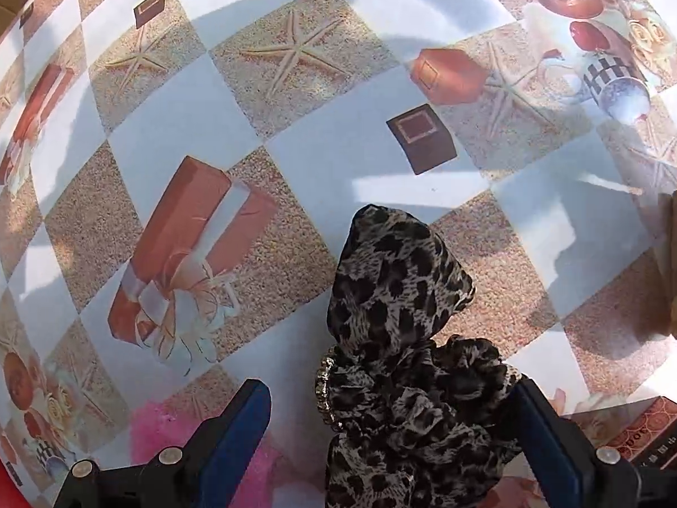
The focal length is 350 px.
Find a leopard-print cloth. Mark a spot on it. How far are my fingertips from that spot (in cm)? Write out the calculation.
Where the fingertips would meet: pixel (387, 382), depth ≈ 13.1 cm
Leopard-print cloth: pixel (423, 443), depth ≈ 9.8 cm
Forward = object depth − fingertip depth = 9.8 − 13.1 = -3.3 cm
Right of the fingertips ≈ 1.1 cm
Down from the fingertips ≈ 1.1 cm
Distance = √(forward² + right² + down²) = √((-3.3)² + 1.1² + 1.1²) = 3.6 cm
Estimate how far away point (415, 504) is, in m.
0.098
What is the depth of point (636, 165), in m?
0.129
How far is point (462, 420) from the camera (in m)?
0.102
